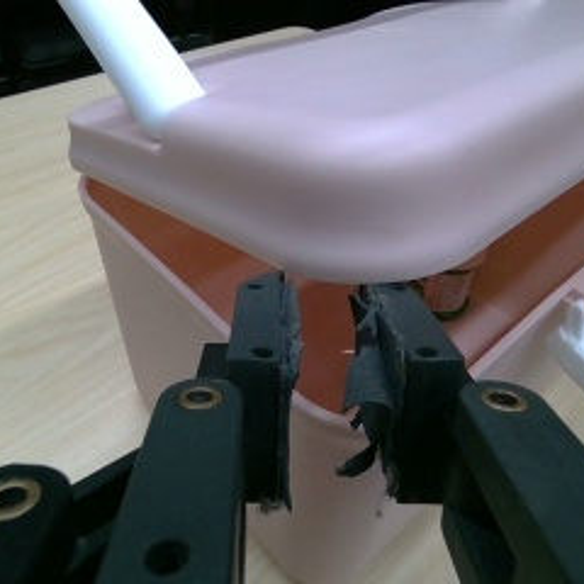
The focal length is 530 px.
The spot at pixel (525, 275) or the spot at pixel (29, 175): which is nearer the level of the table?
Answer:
spot at pixel (29, 175)
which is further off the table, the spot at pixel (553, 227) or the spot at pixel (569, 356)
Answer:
spot at pixel (569, 356)
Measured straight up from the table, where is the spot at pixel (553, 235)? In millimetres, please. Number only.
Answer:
67
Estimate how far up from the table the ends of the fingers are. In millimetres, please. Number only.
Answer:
149
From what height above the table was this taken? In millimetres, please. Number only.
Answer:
232
